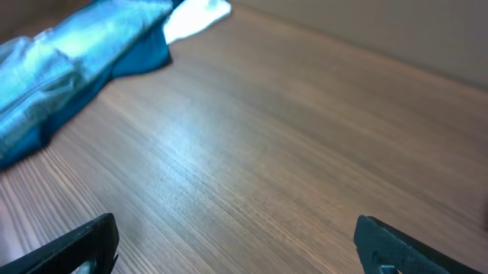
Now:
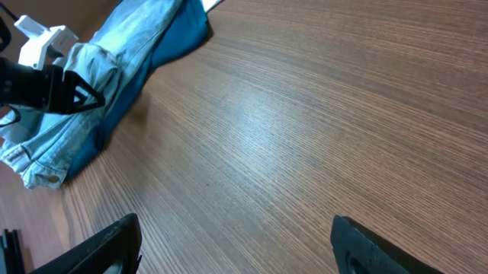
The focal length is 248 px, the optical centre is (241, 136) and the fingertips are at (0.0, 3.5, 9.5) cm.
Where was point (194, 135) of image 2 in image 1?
[150, 139]
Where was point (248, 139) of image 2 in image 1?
[198, 147]
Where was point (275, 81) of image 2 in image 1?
[222, 108]
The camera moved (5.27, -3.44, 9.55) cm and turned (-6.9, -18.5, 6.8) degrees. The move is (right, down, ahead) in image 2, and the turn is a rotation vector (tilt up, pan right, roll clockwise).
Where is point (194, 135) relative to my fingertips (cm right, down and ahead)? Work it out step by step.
Match in image 1: (150, 139)
Lens distortion: small
Without the rotation = (150, 139) rotated by (6.9, 18.5, -6.8) degrees = (233, 115)
Disparity in x = 233 - 194 = 39 px
Pixels from centre = 233 - 241 = -8 px
Depth = (focal length * move right - pixels from centre * move ahead) / disparity = (248 * 5.27 - (-8) * 9.55) / 39 = (1306.96 - (-76.4)) / 39 = 1383.36 / 39 = 35.5 cm
Right of the camera = (x - centre x) * depth / focal length = (194 - 241) * 35.5 / 248 = -6.7 cm
Down from the camera = (y - centre y) * depth / focal length = (135 - 136) * 35.5 / 248 = -0.1 cm
Offset = (right, down, depth) - fingertips = (-6.7, -0.1, 35.5) - (0.0, 3.5, 9.5) = (-6.7, -3.6, 26.0) cm
Between the fingers? no
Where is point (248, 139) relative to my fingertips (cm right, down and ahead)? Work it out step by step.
Match in image 1: (198, 147)
Lens distortion: small
Without the rotation = (198, 147) rotated by (6.9, 18.5, -6.8) degrees = (279, 117)
Disparity in x = 279 - 248 = 31 px
Pixels from centre = 279 - 241 = 38 px
Depth = (focal length * move right - pixels from centre * move ahead) / disparity = (248 * 5.27 - 38 * 9.55) / 31 = (1306.96 - 362.9) / 31 = 944.06 / 31 = 30.5 cm
Right of the camera = (x - centre x) * depth / focal length = (248 - 241) * 30.5 / 248 = 0.9 cm
Down from the camera = (y - centre y) * depth / focal length = (139 - 136) * 30.5 / 248 = 0.4 cm
Offset = (right, down, depth) - fingertips = (0.9, 0.4, 30.5) - (0.0, 3.5, 9.5) = (0.9, -3.1, 21.0) cm
Between the fingers? no
